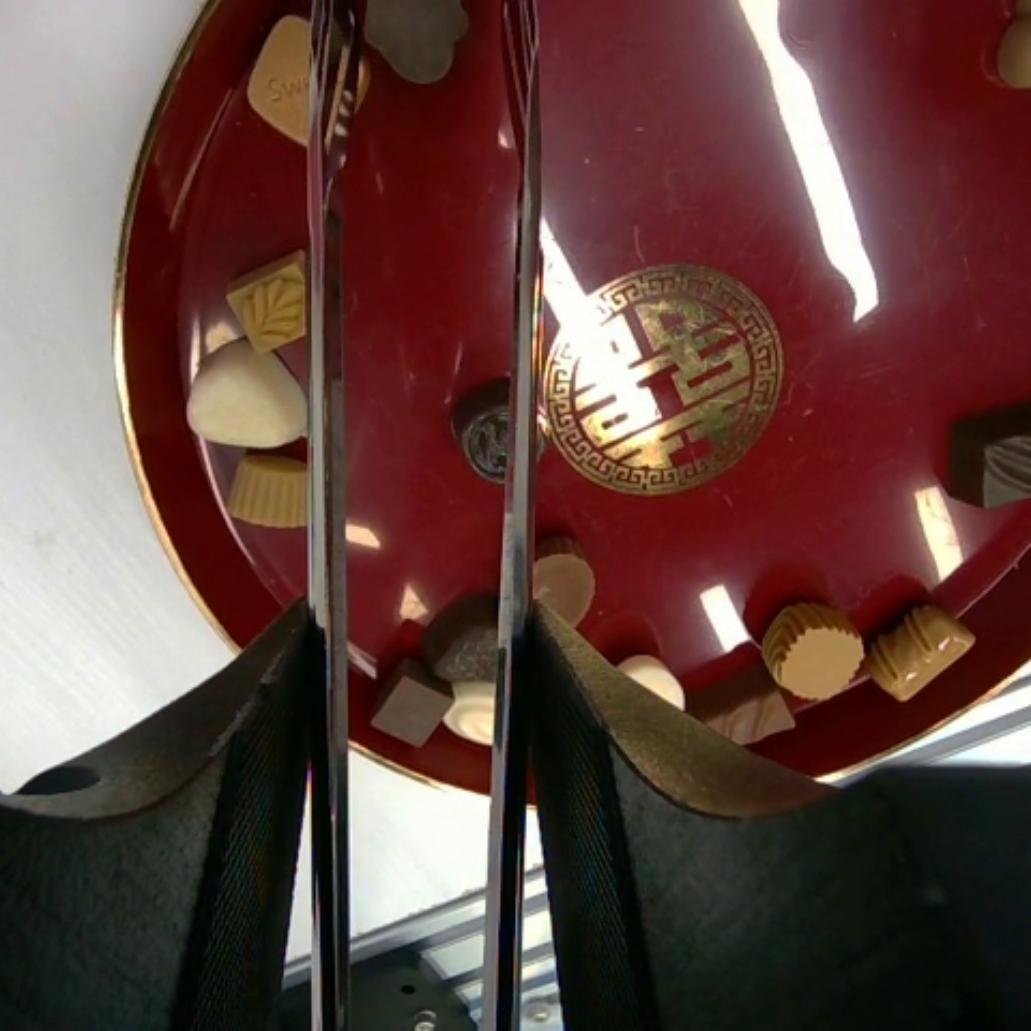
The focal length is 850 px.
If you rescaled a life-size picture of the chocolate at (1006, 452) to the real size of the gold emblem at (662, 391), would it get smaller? no
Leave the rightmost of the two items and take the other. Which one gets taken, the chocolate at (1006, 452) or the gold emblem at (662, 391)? the gold emblem
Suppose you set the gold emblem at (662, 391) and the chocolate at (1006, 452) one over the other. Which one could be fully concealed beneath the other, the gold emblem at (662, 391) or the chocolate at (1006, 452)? the chocolate
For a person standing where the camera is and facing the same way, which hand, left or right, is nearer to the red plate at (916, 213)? right
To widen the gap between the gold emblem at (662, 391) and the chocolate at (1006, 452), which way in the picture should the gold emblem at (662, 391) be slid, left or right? left
